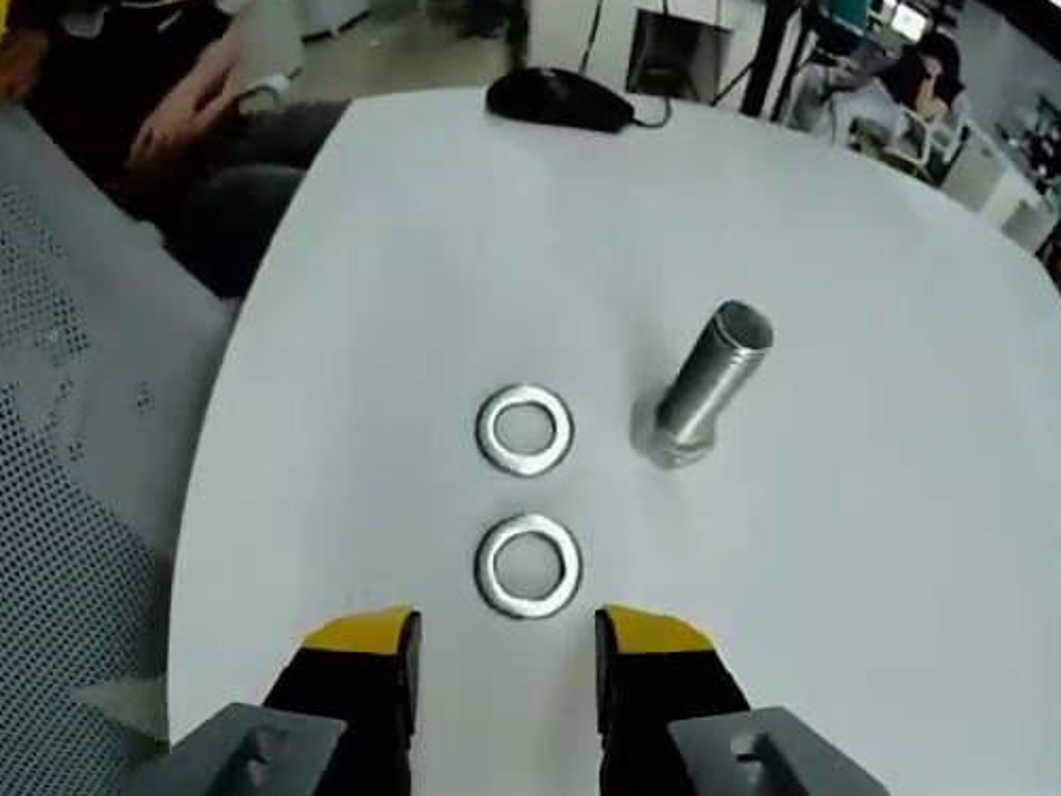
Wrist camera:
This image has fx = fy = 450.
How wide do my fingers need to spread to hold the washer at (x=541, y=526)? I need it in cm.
around 3.5 cm
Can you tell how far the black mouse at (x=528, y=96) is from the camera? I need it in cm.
around 27.1 cm
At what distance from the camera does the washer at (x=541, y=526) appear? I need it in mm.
around 148 mm
